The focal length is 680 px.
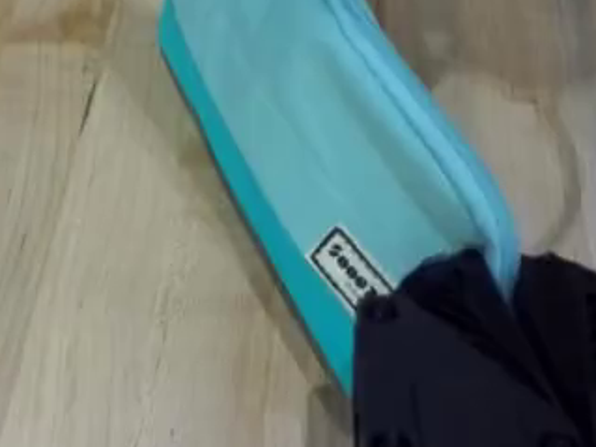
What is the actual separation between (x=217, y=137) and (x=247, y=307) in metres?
0.069

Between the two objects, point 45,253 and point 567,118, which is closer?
point 45,253

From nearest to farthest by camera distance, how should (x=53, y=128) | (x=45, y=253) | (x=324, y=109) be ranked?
1. (x=324, y=109)
2. (x=45, y=253)
3. (x=53, y=128)

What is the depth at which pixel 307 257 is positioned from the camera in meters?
0.226

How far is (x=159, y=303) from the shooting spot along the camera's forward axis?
0.275 meters

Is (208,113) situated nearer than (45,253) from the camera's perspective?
Yes

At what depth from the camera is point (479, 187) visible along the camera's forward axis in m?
0.189

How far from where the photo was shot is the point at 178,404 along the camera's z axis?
0.258 m

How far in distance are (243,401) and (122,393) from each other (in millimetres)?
45

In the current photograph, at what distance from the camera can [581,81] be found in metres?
0.333

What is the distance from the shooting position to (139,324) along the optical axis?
271 mm

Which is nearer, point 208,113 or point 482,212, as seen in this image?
point 482,212

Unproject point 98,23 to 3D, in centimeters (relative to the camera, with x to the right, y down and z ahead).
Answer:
(-9.7, -9.8, 33.9)

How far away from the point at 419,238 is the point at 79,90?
193 mm

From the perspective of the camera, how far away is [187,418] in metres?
0.255

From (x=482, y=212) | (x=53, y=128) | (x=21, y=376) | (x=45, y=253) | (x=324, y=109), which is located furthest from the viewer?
(x=53, y=128)

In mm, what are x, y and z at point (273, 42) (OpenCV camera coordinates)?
(-8, -59, 222)

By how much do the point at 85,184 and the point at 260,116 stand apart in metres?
0.107

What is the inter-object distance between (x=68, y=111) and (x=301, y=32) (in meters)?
0.146

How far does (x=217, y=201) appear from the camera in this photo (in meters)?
0.297

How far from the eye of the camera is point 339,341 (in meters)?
0.226

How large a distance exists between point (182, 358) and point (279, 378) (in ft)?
0.125

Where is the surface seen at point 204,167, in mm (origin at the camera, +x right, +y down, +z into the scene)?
(-41, -25, 304)
